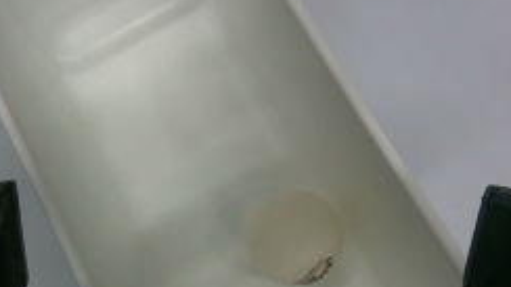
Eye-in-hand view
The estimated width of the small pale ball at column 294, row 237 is 4 cm.
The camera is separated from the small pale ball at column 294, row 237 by 21 cm.
